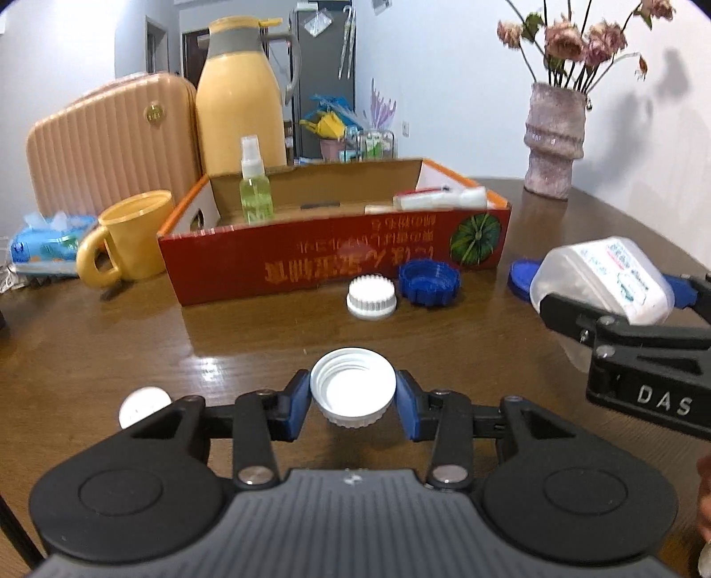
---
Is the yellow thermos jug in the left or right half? left
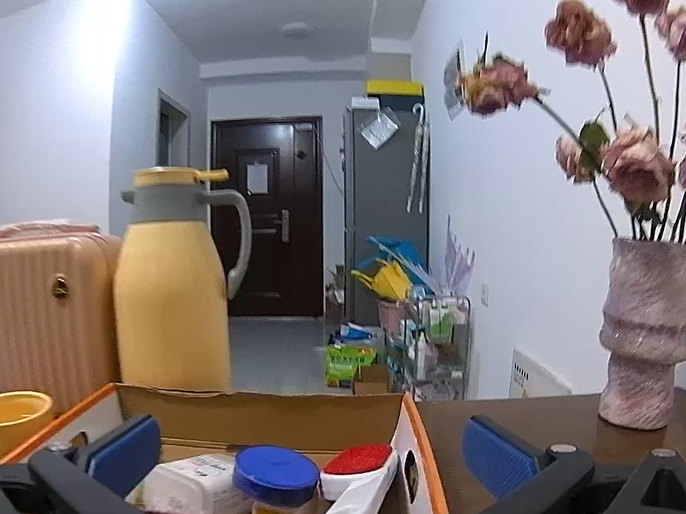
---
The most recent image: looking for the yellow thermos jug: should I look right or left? left
